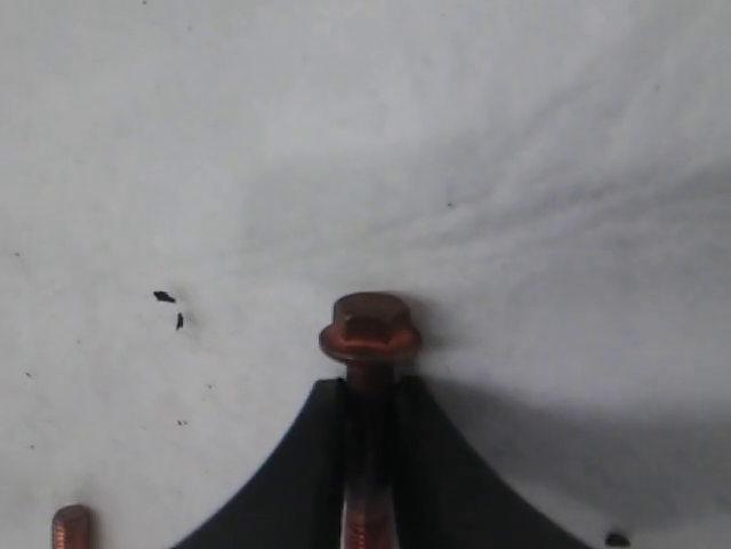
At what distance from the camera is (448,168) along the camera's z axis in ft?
0.345

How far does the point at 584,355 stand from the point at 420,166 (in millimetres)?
46

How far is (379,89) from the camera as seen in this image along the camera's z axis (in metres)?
0.106

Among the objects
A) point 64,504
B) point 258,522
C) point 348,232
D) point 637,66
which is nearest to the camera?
point 258,522

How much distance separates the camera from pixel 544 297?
0.342 feet

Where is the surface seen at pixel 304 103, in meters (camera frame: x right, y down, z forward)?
(-0.014, -0.029, 0.111)

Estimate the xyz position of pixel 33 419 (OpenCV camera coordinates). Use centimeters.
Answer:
(-9.2, 4.6, 15.3)

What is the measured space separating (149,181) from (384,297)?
60mm

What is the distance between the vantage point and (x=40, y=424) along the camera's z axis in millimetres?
153

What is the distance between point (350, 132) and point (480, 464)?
2.54 inches

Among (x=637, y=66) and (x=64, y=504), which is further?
(x=64, y=504)

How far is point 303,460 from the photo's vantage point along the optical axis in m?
0.079

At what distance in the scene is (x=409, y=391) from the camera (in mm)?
101

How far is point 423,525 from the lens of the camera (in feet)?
0.266

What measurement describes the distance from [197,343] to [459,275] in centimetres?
6.5

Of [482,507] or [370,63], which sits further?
[370,63]

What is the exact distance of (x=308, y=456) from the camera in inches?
3.14
